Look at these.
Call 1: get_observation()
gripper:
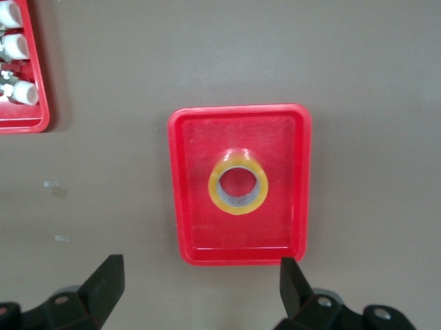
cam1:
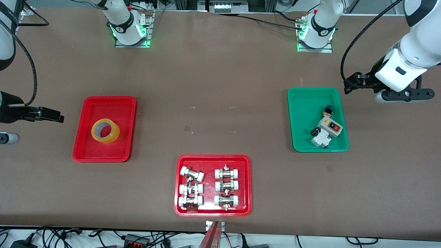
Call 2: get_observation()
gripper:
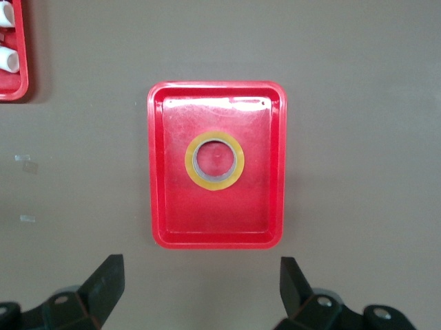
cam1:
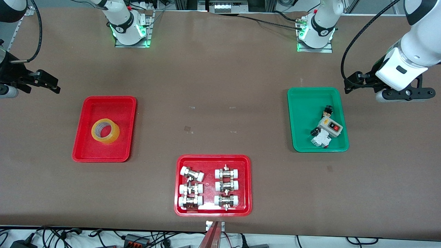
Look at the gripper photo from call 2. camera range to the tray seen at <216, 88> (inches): 19.8
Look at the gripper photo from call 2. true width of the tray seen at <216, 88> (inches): 10.4
